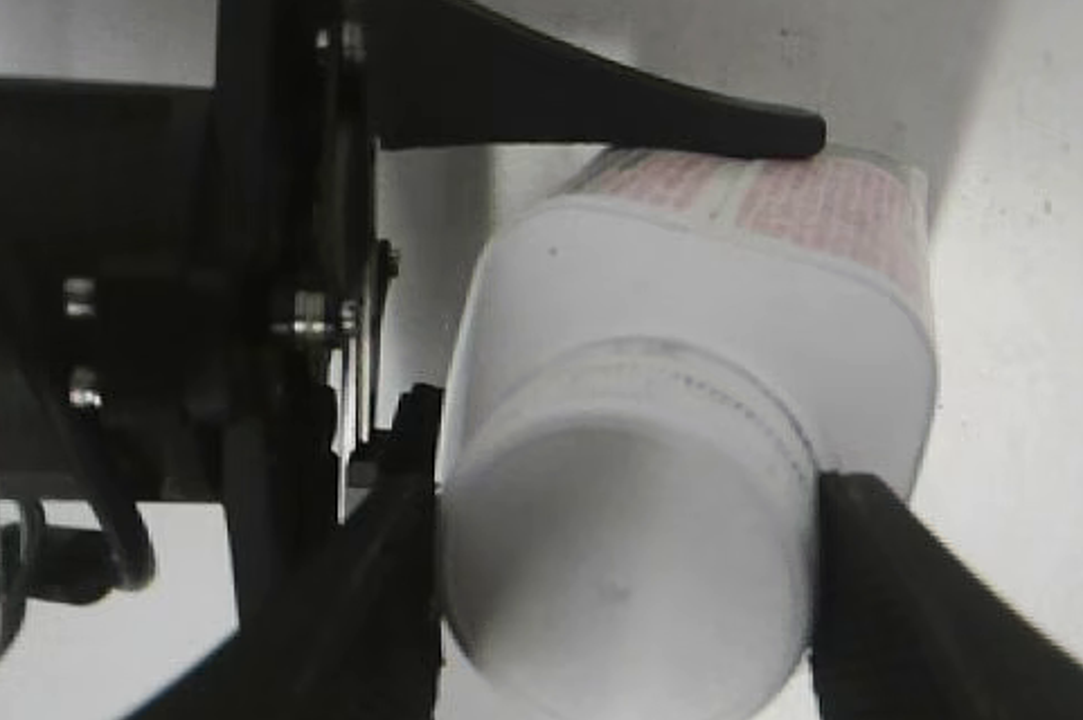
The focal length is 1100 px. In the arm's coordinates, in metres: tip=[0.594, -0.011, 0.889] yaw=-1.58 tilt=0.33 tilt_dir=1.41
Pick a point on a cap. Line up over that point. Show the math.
Cap: pixel (620, 570)
Where the gripper would land: (631, 559)
Gap right in the picture ≈ 0.002 m
Gap up in the picture ≈ 0.005 m
Picture right, in the arm's axes = (cos(yaw), sin(yaw)) = (cos(-1.58), sin(-1.58)) = (-0.009, -1.000)
Picture up, in the arm's axes = (-sin(yaw), cos(yaw)) = (1.000, -0.009)
Move = gap right × picture right + gap up × picture up = 0.002 × (-0.009, -1.000) + 0.005 × (1.000, -0.009) = (0.005, -0.002) m
New position = tip + move = (0.594, -0.011) + (0.005, -0.002) = (0.599, -0.013) m
Distance to move = √(0.005² + (-0.002)²) = 0.005 m
Lined up before the move (within 0.02 m)? 0.005 < 0.02, so yes
